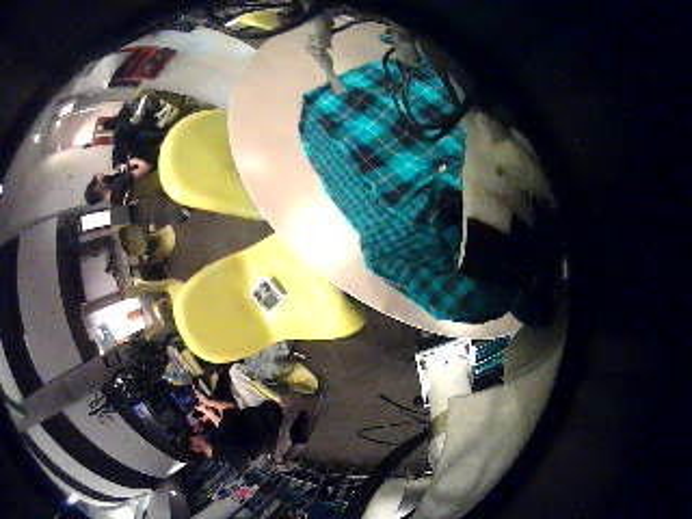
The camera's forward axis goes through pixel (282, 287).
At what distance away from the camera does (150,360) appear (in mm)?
2704

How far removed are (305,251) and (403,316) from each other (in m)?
0.192

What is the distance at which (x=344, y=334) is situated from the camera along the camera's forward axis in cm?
61.2

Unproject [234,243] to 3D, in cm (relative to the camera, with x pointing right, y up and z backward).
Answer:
(-45.3, 43.1, -149.9)

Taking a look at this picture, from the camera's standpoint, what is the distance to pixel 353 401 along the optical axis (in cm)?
124.9

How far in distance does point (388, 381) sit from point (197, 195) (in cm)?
161.1

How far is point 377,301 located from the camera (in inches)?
9.10

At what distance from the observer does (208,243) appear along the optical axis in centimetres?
172.6

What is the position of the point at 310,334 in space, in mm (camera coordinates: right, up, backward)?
(129, -208, -705)

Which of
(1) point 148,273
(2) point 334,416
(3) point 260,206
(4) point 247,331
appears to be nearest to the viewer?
(3) point 260,206

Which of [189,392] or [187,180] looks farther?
[189,392]

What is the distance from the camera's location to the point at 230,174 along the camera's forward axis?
430mm

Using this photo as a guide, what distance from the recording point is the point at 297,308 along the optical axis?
71.3 centimetres

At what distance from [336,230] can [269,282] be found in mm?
516

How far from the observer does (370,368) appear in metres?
1.091

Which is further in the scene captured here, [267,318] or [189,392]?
[189,392]

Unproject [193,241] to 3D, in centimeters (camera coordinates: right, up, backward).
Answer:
(-113.7, 60.6, -189.5)

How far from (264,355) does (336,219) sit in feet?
3.801

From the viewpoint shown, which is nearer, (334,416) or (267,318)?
(267,318)

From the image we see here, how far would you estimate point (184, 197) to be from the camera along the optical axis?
0.371m

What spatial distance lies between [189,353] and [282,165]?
8.420 ft

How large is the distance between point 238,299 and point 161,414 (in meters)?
3.972

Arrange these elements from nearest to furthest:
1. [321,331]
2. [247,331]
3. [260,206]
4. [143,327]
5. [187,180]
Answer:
[260,206], [187,180], [321,331], [247,331], [143,327]
